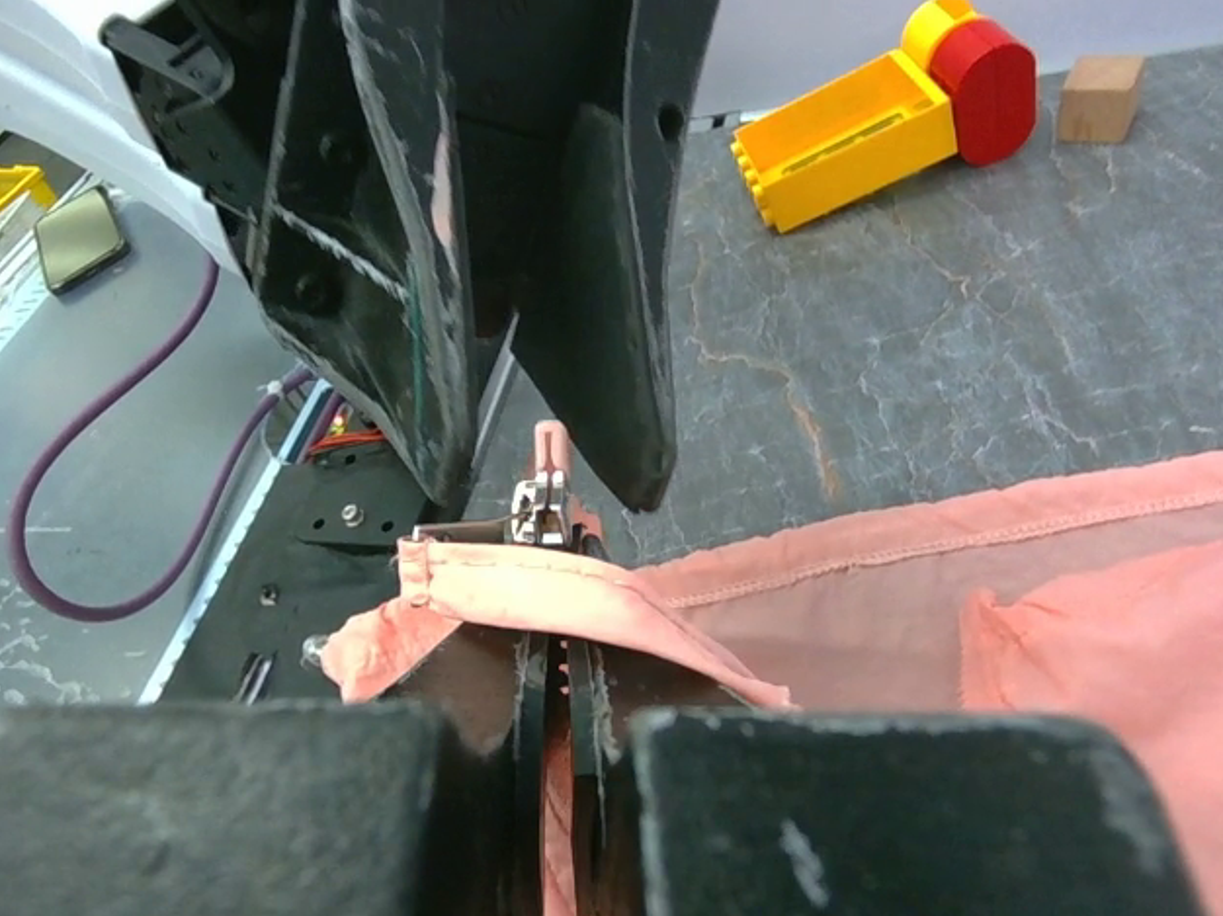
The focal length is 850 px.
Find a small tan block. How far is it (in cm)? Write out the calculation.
Location: (1100, 86)
Opposite edges: (1098, 141), (1102, 57)
Span in the image = √((1102 - 1098)² + (141 - 57)²) = 84 px
Actual span ≈ 3.9 cm
Distance from the camera = focal length · actual span / span in the image = 850 · 3.9 / 84 = 39.5 cm
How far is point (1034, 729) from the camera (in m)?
0.03
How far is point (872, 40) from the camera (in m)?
0.55
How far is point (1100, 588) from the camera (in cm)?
26.1
